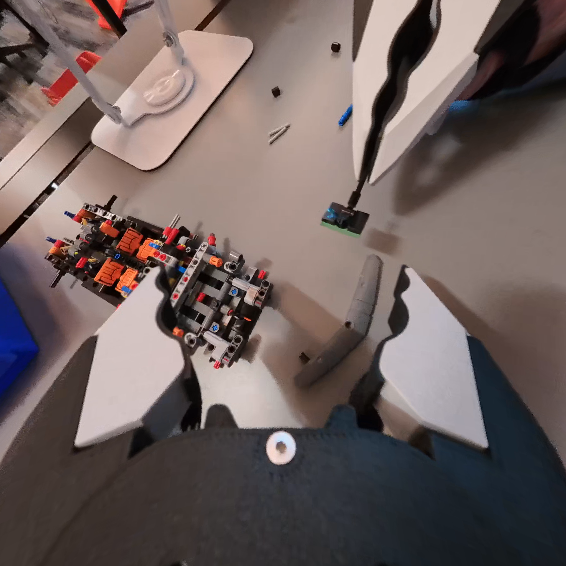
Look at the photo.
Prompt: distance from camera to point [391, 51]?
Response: 122 millimetres.

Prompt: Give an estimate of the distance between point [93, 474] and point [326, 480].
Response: 47 millimetres.

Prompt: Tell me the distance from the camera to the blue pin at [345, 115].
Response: 232 millimetres.

